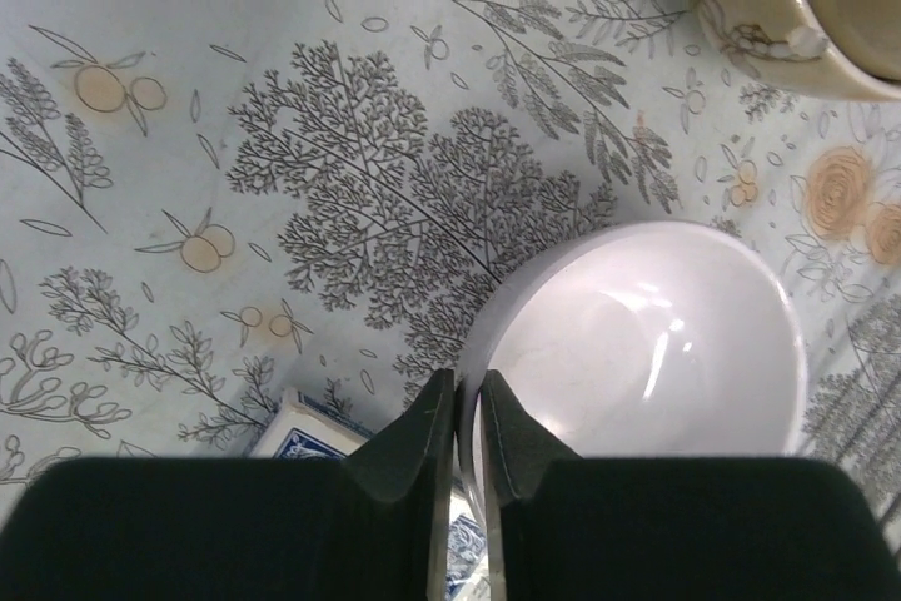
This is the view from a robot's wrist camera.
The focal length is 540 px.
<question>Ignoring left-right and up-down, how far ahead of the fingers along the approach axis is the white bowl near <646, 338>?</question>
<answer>2.9 cm.</answer>
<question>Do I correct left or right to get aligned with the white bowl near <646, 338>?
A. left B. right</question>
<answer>B</answer>
